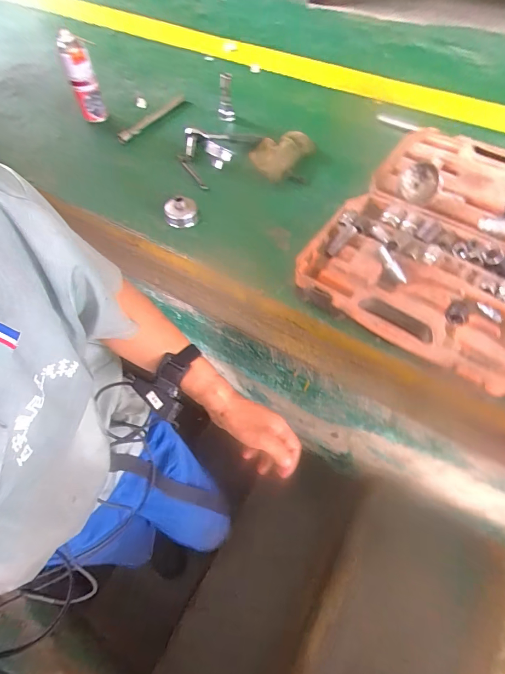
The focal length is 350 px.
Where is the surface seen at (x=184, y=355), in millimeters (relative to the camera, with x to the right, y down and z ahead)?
(-89, 25, 455)

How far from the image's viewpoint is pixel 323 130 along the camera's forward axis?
2.960 feet

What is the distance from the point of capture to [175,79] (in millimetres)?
1034

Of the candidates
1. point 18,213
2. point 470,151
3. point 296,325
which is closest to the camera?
point 18,213

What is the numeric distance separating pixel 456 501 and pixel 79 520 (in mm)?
721

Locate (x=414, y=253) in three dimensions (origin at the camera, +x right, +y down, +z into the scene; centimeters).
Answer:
(29.2, -15.0, 63.2)

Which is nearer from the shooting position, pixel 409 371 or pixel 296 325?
pixel 409 371

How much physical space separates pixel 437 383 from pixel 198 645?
99.0 centimetres

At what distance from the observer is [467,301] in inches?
22.96

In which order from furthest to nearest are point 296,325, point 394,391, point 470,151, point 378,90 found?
1. point 378,90
2. point 470,151
3. point 296,325
4. point 394,391

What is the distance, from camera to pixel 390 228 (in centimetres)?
67.1

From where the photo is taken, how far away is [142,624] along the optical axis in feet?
3.702

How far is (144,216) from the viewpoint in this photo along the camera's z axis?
776 millimetres

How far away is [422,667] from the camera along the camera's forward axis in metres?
0.704

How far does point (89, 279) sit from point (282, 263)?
444 millimetres

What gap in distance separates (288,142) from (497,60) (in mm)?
723

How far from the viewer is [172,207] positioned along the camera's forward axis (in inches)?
28.75

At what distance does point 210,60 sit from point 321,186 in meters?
0.707

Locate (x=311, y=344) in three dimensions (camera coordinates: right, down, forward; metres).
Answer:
(0.113, 0.014, 0.664)

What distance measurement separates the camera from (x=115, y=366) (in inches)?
20.94

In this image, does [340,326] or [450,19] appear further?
[450,19]

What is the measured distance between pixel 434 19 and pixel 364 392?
151.2cm
